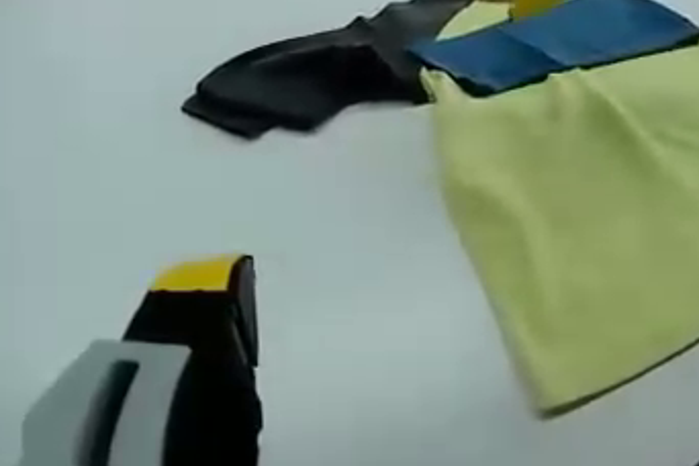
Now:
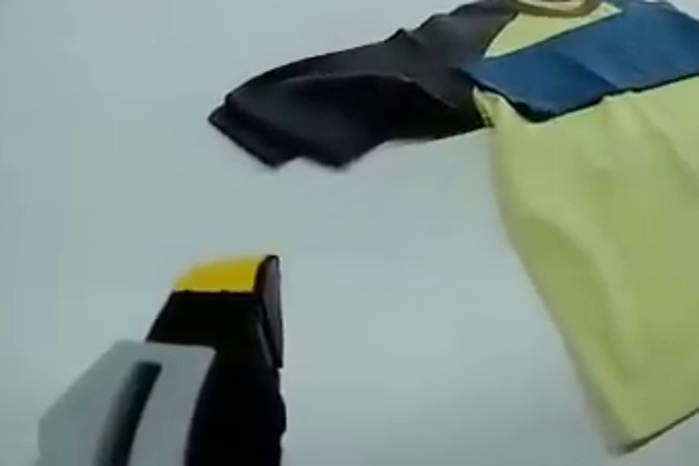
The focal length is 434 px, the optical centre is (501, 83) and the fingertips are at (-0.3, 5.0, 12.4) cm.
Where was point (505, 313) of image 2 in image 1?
[437, 275]
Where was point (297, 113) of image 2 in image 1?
[269, 88]
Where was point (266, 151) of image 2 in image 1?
[241, 125]
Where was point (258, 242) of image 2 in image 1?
[229, 227]
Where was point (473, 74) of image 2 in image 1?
[422, 55]
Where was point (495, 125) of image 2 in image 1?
[438, 100]
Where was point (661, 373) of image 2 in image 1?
[586, 337]
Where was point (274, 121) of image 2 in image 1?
[246, 100]
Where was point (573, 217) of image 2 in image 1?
[508, 186]
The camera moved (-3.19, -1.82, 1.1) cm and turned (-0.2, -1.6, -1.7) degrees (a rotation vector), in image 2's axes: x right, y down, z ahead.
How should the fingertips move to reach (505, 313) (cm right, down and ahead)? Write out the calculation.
In image 1: (437, 275)
Lens distortion: too large to triangulate
Depth by eye ≈ 19.1 cm
Right of the camera ≈ 0.2 cm
Down from the camera ≈ 11.3 cm
Offset = (right, down, depth) - fingertips = (0.2, 11.3, 19.1) - (-0.3, 5.0, 12.4) = (0.5, 6.3, 6.7) cm
Between the fingers? no
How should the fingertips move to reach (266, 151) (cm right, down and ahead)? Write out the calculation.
In image 1: (241, 125)
Lens distortion: too large to triangulate
Depth by eye ≈ 25.6 cm
Right of the camera ≈ -15.7 cm
Down from the camera ≈ 4.6 cm
Offset = (right, down, depth) - fingertips = (-15.7, 4.6, 25.6) - (-0.3, 5.0, 12.4) = (-15.4, -0.4, 13.2) cm
Between the fingers? no
